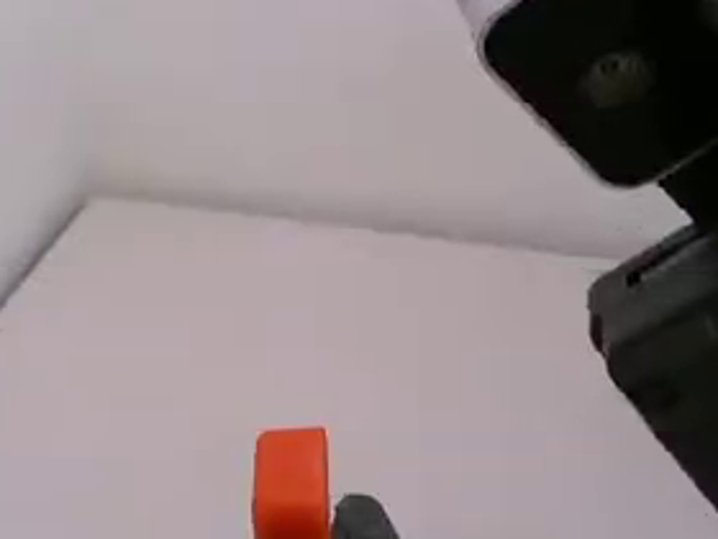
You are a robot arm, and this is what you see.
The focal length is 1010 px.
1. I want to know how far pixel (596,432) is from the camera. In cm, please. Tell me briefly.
The z-distance from the camera to pixel (596,432) is 72.3 centimeters.
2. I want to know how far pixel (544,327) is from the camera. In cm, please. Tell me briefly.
The z-distance from the camera to pixel (544,327) is 84.6 centimeters.
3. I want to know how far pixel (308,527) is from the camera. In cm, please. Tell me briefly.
The z-distance from the camera to pixel (308,527) is 8.1 centimeters.
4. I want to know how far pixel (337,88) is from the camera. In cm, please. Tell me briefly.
The z-distance from the camera to pixel (337,88) is 91.8 centimeters.
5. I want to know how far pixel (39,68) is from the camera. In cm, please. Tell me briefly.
The z-distance from the camera to pixel (39,68) is 84.3 centimeters.
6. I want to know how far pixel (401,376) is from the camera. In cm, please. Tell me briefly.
The z-distance from the camera to pixel (401,376) is 76.5 centimeters.
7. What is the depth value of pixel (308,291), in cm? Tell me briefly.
From where the picture was taken, pixel (308,291) is about 86.8 centimeters away.
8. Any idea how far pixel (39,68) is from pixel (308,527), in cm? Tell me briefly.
Taking depth into account, pixel (39,68) and pixel (308,527) are 83.2 centimeters apart.
